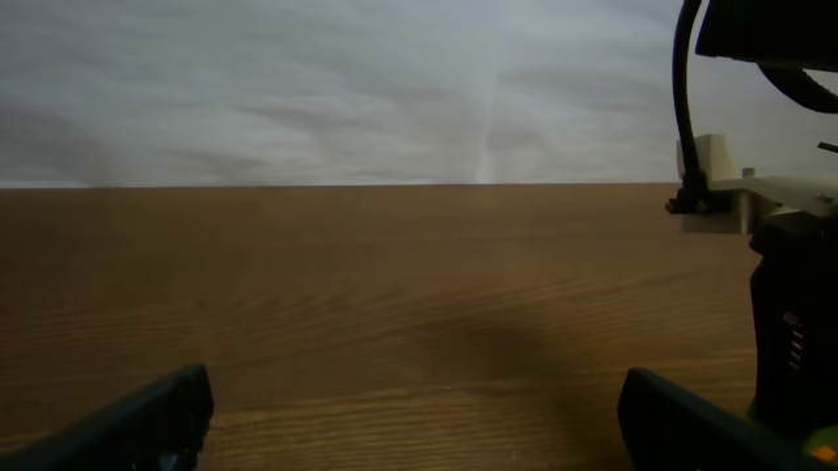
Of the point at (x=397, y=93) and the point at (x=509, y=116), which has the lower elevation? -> point at (x=509, y=116)
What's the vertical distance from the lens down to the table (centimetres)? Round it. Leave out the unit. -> 25
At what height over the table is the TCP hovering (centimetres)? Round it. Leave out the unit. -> 18
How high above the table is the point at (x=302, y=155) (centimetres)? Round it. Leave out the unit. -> 5
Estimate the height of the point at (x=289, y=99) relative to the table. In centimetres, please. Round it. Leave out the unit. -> 13
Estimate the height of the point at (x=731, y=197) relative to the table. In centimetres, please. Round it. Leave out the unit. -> 18
